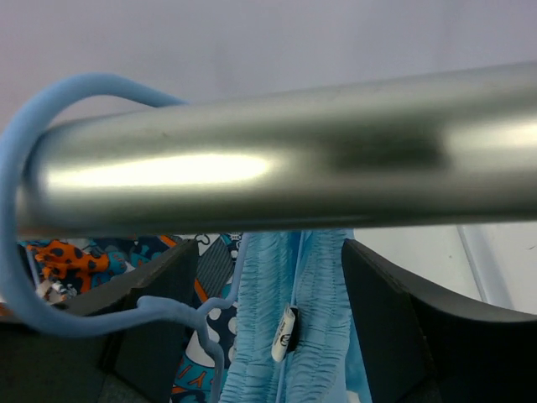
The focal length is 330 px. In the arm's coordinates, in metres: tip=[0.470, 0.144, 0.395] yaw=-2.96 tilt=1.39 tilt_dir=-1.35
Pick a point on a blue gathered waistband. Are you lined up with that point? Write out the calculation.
Blue gathered waistband: pixel (319, 327)
Going straight down, the gripper lands at: (294, 290)
Gap right in the image ≈ 0.015 m
Gap up in the image ≈ -0.024 m
Image right, in the arm's axes = (cos(yaw), sin(yaw)) = (cos(-2.96), sin(-2.96)) = (-0.984, -0.181)
Image up, in the arm's axes = (-sin(yaw), cos(yaw)) = (0.181, -0.984)
Move = gap right × image right + gap up × image up = 0.015 × (-0.984, -0.181) + (-0.024) × (0.181, -0.984) = (-0.019, 0.021) m
New position = tip + move = (0.470, 0.144) + (-0.019, 0.021) = (0.451, 0.165) m
Distance to move = √((-0.019)² + 0.021²) = 0.028 m
Lined up (within 0.02 m)? 0.028 ≥ 0.02, so no
